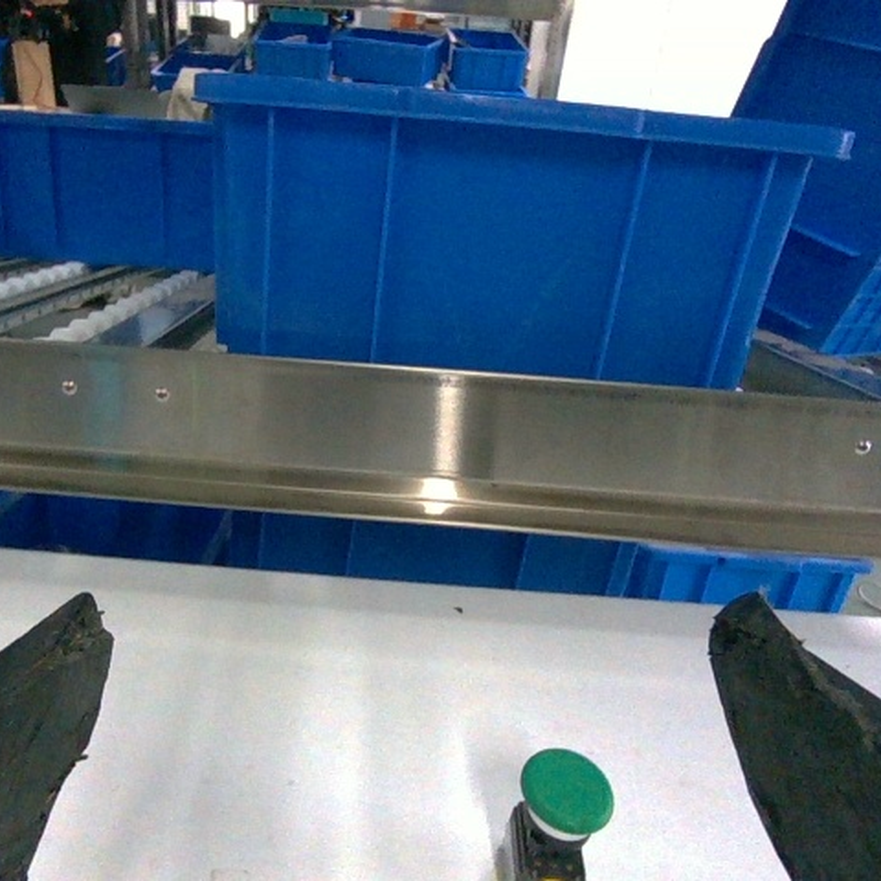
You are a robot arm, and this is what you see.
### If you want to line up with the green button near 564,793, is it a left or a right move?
right

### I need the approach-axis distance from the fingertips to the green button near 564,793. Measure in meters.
about 0.11m

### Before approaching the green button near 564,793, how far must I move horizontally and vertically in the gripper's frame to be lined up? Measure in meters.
0.08m to the right, then 0.20m down

